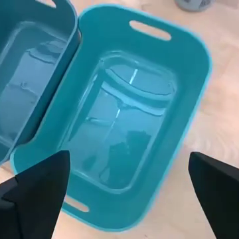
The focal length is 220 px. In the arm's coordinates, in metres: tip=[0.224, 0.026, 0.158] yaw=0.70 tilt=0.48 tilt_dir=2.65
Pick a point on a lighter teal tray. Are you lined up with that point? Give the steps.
Lighter teal tray: pixel (129, 113)
Going straight down, the gripper lands at: (143, 146)
Offset right in the image ~ -0.018 m
Offset up in the image ~ 0.042 m
Image right, in the arm's axes = (cos(yaw), sin(yaw)) = (cos(0.70), sin(0.70)) = (0.765, 0.644)
Image up, in the arm's axes = (-sin(yaw), cos(yaw)) = (-0.644, 0.765)
Move = offset right * image right + offset up * image up = -0.018 * (0.765, 0.644) + 0.042 * (-0.644, 0.765) = (-0.041, 0.021) m
Goal = tip + move = (0.224, 0.026) + (-0.041, 0.021) = (0.183, 0.047) m
Distance to move = sqrt((-0.041)**2 + 0.021**2) = 0.046 m
Lined up (within 0.02 m)? 0.046 >= 0.02, so no
